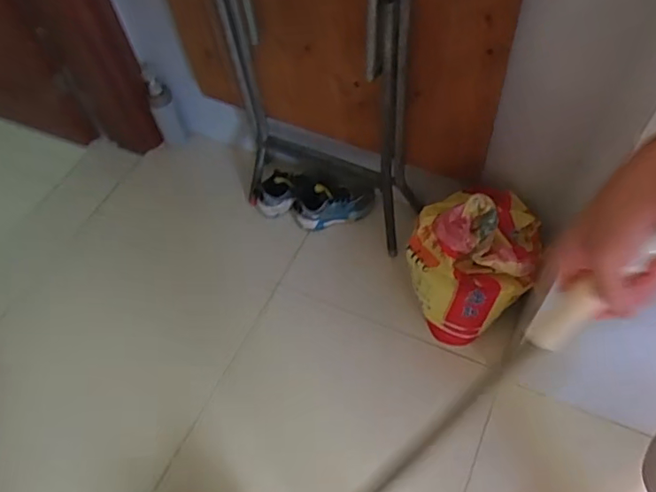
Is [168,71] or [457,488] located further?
[168,71]

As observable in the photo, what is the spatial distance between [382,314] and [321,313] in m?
0.153

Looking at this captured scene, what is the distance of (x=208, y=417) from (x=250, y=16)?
0.920 m

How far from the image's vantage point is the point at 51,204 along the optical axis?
1.663 meters

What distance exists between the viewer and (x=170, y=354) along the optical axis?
1671 millimetres

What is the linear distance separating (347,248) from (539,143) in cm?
54.7

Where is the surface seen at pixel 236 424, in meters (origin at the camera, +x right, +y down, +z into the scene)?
(-0.223, 0.439, 1.345)

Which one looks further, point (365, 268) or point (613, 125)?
point (365, 268)

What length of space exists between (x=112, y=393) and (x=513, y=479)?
1.118 metres

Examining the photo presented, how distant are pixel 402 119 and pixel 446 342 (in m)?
0.538

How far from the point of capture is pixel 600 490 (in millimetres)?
1031

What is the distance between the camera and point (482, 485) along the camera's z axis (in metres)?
1.076

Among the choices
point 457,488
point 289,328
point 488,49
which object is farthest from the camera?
point 289,328

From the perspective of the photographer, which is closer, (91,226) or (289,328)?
(289,328)

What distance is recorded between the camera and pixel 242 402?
135.5 cm

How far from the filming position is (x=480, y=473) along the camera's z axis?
108.6 centimetres

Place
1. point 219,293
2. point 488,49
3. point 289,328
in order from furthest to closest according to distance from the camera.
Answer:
point 219,293, point 289,328, point 488,49

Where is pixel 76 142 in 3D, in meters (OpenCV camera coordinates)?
(-0.785, -0.326, 1.747)

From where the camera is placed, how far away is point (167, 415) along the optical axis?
1.604m

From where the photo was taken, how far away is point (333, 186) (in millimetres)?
1492

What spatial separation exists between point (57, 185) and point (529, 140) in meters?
1.363

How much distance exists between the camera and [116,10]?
1378 millimetres

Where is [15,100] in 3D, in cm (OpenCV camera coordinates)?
(-95.1, -44.5, 171.3)
